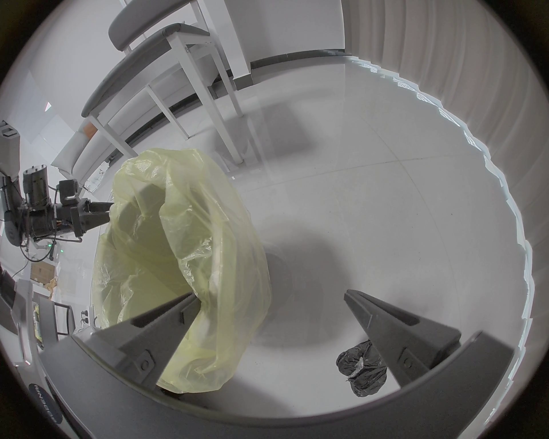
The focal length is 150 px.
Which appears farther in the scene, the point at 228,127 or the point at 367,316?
the point at 228,127

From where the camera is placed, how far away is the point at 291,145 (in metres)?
0.473

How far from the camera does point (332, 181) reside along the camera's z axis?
37.8 centimetres

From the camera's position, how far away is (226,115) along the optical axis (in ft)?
2.313

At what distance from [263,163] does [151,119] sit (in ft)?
4.974

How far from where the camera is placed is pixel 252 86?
0.866 metres

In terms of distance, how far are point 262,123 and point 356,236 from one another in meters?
0.580

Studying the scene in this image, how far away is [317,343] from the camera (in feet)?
0.773

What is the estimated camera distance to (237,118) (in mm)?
653

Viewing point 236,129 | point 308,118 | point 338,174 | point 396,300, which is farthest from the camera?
point 236,129

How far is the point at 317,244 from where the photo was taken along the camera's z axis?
32.2cm

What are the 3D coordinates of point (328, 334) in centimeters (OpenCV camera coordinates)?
(10.7, 22.8, 23.9)

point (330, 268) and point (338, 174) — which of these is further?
point (338, 174)

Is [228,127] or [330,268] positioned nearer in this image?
[330,268]

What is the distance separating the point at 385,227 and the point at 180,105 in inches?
67.94

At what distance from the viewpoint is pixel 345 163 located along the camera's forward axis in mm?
396

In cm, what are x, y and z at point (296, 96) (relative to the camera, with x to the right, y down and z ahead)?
(11.7, -65.4, 64.4)

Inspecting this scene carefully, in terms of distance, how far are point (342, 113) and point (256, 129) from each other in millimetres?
373

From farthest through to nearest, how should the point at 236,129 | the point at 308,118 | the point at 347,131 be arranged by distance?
the point at 236,129, the point at 308,118, the point at 347,131

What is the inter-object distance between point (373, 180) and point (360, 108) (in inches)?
16.87

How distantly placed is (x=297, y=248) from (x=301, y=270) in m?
0.050

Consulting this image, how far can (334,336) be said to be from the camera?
23.5 cm

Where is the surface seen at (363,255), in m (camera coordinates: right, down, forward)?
(0.193, 0.077, 0.288)
